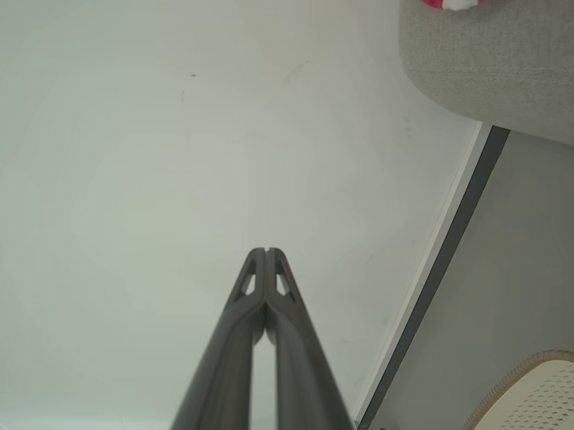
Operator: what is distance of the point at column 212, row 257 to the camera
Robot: 62.3 cm
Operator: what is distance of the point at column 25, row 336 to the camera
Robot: 65.8 cm
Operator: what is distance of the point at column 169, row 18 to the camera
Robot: 44.7 cm
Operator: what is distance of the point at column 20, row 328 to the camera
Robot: 64.5 cm
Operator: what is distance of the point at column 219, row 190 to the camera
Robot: 56.5 cm
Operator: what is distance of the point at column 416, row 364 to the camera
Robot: 78.0 cm
